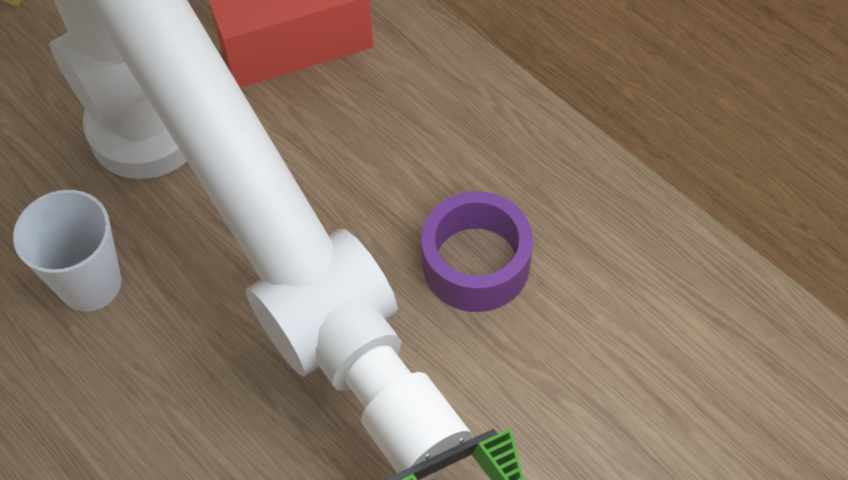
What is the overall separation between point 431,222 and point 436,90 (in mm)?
190

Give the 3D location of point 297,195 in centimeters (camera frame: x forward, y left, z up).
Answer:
(100.4, 10.2, 3.6)

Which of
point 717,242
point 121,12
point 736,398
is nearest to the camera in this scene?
point 121,12

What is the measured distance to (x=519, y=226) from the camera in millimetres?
1130

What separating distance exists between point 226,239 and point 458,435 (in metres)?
0.346

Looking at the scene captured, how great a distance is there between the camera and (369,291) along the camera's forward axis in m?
1.016

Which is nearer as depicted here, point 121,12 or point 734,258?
point 121,12

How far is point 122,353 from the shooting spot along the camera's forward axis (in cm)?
112.8

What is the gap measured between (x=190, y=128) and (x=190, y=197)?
255 millimetres

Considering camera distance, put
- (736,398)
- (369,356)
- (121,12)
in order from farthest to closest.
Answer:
(736,398) → (369,356) → (121,12)

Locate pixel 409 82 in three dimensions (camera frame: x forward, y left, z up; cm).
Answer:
(127.2, 1.5, 16.1)

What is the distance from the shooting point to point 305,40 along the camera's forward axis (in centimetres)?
124.7

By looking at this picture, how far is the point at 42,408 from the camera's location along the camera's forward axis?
110.3cm

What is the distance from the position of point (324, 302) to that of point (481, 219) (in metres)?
0.225

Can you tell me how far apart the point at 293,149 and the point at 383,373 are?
13.08 inches

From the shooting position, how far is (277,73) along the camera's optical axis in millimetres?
1274

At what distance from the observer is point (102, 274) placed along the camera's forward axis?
110.1 cm

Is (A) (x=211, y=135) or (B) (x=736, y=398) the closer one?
(A) (x=211, y=135)

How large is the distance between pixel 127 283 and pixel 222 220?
0.352 feet

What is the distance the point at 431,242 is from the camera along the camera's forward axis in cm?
112.4

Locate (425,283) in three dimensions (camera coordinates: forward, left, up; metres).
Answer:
(1.158, -0.001, -0.040)

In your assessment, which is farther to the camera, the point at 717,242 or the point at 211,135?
the point at 717,242

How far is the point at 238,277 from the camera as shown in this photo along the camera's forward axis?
45.84 inches
